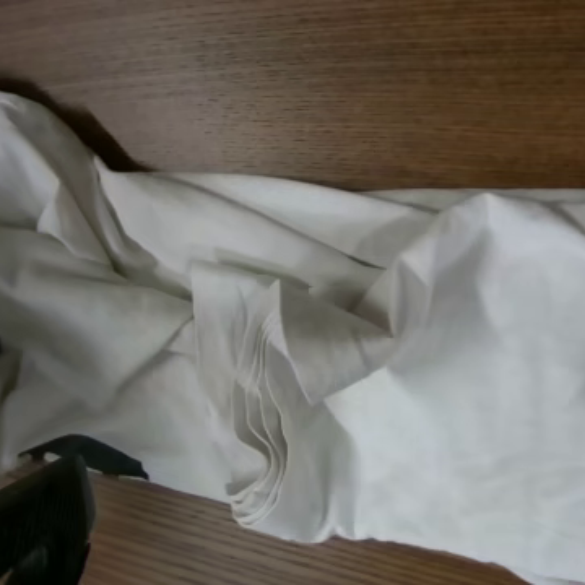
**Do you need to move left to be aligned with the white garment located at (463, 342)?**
No

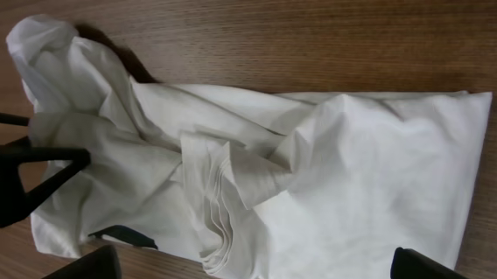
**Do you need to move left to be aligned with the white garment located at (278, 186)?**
No

